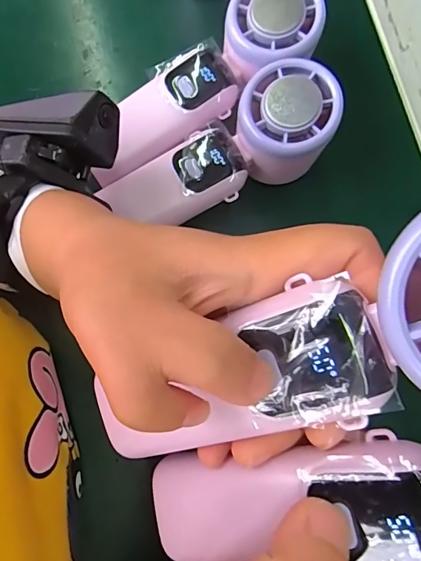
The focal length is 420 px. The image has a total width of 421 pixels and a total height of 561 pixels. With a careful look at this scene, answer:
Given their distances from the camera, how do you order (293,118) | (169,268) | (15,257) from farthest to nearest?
(293,118) > (15,257) > (169,268)

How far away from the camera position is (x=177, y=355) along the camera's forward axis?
0.115 meters

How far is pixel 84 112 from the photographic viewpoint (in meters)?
0.182

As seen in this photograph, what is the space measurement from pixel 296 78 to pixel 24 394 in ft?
0.720

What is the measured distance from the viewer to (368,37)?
354 millimetres

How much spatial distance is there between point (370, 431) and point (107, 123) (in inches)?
6.46

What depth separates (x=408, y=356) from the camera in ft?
0.351

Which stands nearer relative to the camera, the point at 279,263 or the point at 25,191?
the point at 279,263

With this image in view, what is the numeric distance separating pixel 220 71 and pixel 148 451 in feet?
0.729

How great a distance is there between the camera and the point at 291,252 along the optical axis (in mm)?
141

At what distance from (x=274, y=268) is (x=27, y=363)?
128mm

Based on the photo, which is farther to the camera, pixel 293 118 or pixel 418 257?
pixel 293 118

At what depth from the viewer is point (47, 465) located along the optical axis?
0.185 metres

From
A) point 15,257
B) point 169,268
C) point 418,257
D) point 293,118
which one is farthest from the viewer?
point 293,118

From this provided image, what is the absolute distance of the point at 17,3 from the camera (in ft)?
1.020

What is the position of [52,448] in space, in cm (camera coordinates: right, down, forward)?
(-7.6, 8.2, 19.2)

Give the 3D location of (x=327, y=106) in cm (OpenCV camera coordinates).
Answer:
(6.3, -9.6, 25.3)

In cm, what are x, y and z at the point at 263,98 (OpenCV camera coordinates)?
(2.8, -10.1, 25.0)

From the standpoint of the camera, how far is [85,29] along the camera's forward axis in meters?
0.305

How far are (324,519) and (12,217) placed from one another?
0.166 m

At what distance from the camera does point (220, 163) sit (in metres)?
0.258

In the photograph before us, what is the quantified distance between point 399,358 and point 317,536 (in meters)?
0.059
